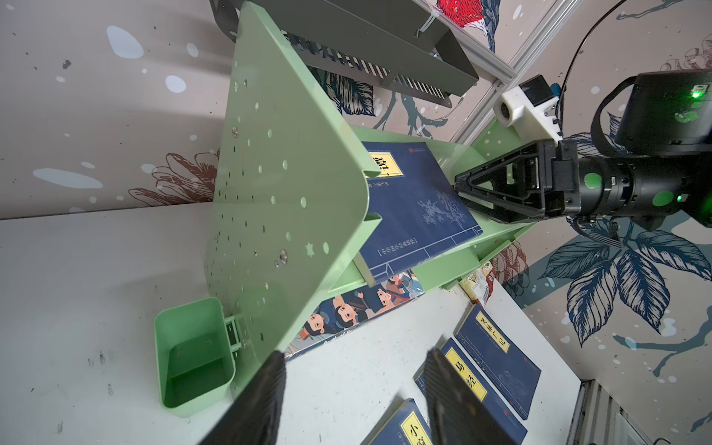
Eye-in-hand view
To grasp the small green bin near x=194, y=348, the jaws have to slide left.
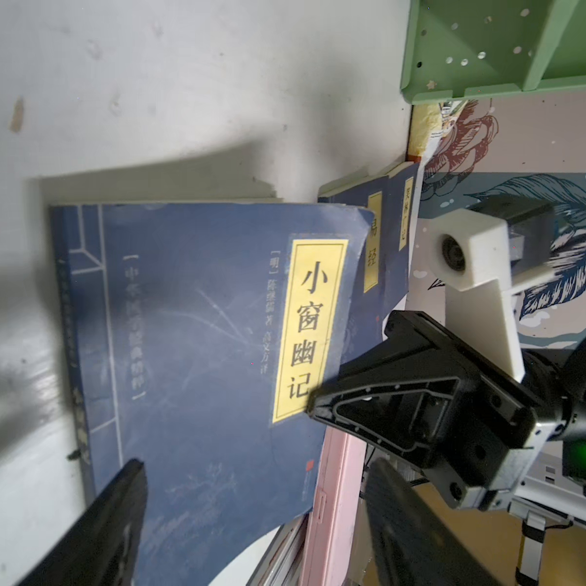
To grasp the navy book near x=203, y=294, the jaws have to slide left.
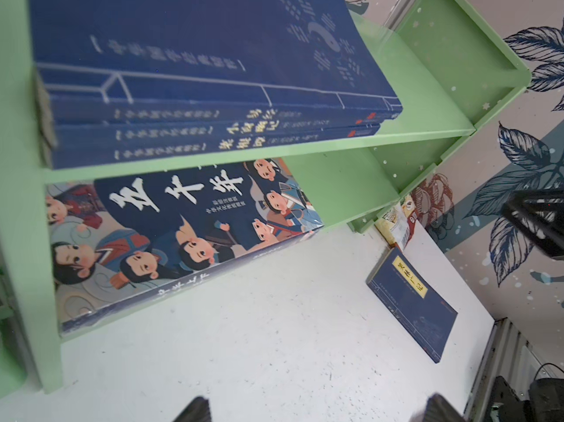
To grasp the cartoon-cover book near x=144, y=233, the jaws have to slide left.
